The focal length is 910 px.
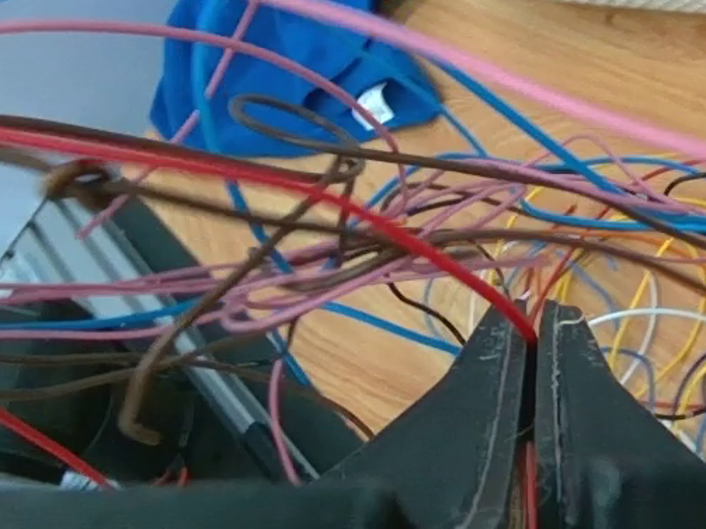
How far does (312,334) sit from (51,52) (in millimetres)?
356

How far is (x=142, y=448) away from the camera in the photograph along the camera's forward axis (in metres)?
0.52

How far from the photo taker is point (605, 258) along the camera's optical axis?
1.357ft

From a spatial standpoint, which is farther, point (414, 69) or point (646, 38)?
point (414, 69)

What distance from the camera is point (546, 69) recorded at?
486mm

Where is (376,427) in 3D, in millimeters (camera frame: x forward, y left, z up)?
(475, -15, -83)

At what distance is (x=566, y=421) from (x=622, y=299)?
12.77 inches

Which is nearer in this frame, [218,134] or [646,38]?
[646,38]

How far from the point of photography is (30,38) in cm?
72.8

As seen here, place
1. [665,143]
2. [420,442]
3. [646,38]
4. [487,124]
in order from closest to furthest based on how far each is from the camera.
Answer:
[420,442]
[665,143]
[646,38]
[487,124]

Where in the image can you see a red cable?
[428, 250]

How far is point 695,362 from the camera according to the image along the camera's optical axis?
36.2 cm

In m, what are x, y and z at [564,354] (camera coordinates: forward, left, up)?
(0.114, -0.027, -0.012)

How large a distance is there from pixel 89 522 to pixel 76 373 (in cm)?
46.2

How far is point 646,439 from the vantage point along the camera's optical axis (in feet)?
0.28

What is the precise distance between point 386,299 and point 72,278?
0.32 meters

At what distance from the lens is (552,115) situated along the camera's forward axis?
0.47 m

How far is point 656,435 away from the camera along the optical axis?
0.290ft
